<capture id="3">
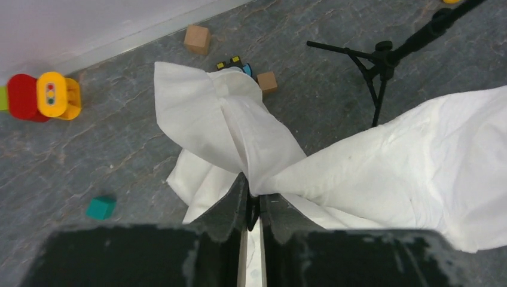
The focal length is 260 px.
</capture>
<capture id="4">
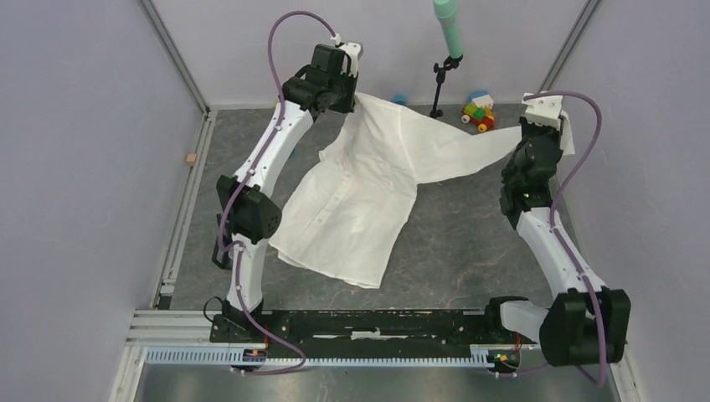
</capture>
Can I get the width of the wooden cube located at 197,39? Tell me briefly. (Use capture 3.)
I'd estimate 3.6 centimeters.
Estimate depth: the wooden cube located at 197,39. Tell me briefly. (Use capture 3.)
I'd estimate 36.9 centimeters.
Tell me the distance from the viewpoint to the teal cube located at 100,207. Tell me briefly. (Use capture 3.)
35.5 centimeters, roughly.
